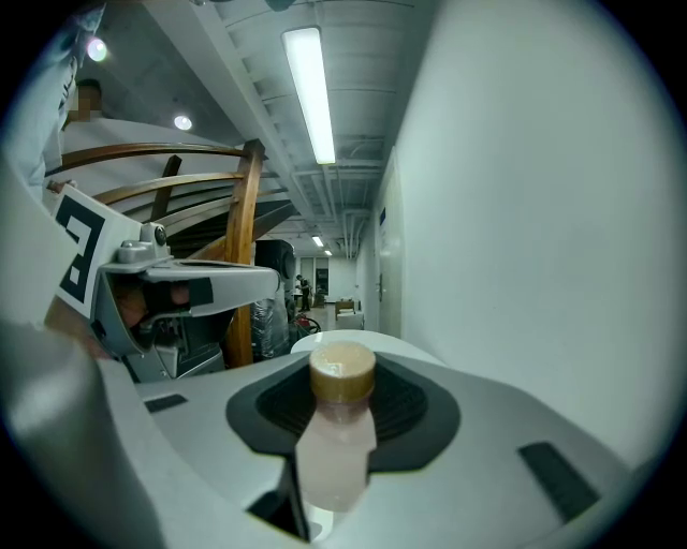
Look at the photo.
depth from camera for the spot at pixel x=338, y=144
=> 122.6cm.
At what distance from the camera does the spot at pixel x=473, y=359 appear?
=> 32.0cm.
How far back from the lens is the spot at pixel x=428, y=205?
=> 56.7cm.
